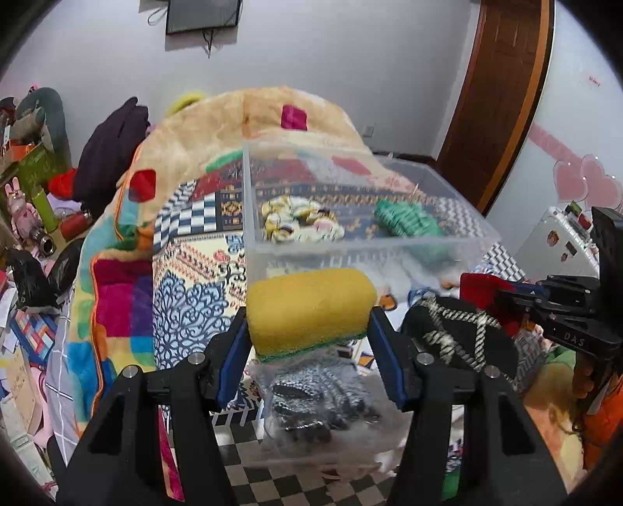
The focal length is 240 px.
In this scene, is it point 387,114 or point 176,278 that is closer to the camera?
point 176,278

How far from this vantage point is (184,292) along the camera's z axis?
0.180 meters

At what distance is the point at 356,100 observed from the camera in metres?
1.469

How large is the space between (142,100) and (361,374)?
1618 mm

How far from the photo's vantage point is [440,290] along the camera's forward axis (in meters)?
0.234

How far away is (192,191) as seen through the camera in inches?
14.37

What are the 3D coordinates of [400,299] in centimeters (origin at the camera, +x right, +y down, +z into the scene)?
(8.6, 4.6, 21.8)

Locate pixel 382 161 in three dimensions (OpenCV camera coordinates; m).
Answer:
(0.093, -0.119, 0.291)

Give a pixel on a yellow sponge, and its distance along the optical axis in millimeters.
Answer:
(310, 306), 100 millimeters

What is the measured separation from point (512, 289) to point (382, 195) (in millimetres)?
242

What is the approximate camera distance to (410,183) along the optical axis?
335 millimetres

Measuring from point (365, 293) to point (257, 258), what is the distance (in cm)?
6.2

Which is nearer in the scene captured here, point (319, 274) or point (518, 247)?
point (319, 274)

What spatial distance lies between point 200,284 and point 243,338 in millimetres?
120

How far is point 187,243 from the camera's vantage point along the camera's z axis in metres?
0.220

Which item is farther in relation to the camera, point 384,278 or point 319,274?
point 384,278

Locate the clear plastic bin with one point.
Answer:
(389,243)

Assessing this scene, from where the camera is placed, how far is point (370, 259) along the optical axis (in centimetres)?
16.4

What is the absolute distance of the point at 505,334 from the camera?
0.149 meters
